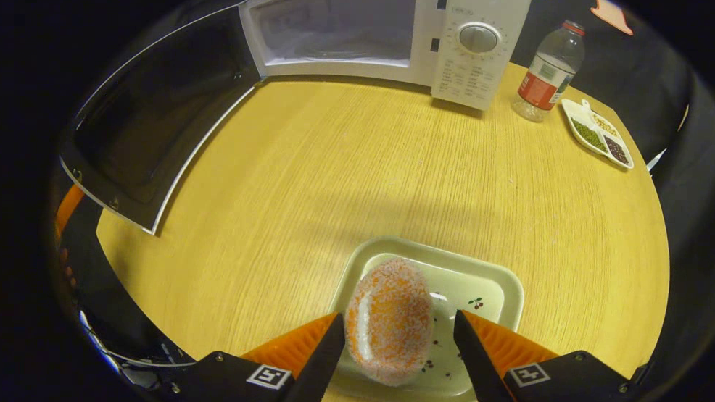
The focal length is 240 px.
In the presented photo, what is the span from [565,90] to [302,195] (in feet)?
1.92

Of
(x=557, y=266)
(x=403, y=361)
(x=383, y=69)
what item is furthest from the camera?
(x=383, y=69)

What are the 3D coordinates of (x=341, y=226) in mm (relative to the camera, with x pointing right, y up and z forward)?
(-15, -25, 204)

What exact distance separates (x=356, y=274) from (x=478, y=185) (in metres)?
0.15

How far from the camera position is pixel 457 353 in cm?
13.1

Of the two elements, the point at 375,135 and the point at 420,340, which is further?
the point at 375,135

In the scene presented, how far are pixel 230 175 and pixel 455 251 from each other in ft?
0.87

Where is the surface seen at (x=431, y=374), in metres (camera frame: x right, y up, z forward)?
(0.051, -0.153, 0.125)

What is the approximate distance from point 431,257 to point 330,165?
14.4 centimetres

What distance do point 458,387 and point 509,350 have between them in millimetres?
97

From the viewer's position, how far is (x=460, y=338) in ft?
0.36

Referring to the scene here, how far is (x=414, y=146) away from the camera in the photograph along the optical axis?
0.24m

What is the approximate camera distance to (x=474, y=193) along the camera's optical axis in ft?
0.67

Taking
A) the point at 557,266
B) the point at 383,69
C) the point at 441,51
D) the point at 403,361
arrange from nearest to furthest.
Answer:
1. the point at 403,361
2. the point at 557,266
3. the point at 441,51
4. the point at 383,69

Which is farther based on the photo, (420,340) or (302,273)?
(302,273)

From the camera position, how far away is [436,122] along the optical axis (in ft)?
0.85

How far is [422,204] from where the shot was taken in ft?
0.67

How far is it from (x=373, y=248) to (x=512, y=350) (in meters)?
0.13

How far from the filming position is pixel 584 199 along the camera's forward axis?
0.596ft

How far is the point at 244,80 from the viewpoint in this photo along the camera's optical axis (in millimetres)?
311

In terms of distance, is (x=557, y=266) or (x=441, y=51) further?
(x=441, y=51)

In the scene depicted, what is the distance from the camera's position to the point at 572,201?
0.18 m

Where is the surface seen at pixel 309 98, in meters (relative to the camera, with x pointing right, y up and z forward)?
(-0.077, 0.171, 0.309)
